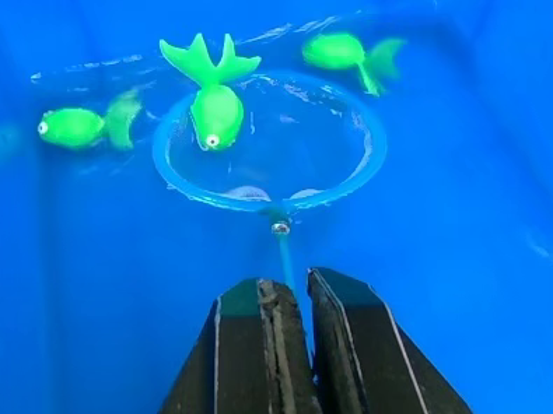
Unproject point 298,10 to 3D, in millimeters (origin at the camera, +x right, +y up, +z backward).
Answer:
(9, 76, -218)

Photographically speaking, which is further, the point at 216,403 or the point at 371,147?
the point at 371,147

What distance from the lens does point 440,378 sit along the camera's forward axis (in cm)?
6.5

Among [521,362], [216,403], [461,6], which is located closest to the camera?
[216,403]

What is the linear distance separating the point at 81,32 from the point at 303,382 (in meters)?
0.176

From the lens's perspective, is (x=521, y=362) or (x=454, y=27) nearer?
(x=521, y=362)

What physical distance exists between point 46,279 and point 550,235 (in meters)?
0.163

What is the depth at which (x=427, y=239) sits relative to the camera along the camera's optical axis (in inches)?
7.18

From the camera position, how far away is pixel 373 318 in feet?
0.239

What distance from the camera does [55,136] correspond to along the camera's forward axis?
0.196 meters

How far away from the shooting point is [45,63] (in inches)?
8.05

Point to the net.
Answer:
(269, 143)

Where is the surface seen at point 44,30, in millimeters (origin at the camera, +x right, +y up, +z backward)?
(-83, 63, -198)

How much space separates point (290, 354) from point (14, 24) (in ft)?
0.578

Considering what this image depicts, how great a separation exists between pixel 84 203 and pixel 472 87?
15.7 cm

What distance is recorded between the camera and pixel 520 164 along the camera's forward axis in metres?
0.201

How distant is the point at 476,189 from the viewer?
195 millimetres

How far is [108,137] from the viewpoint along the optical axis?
204mm
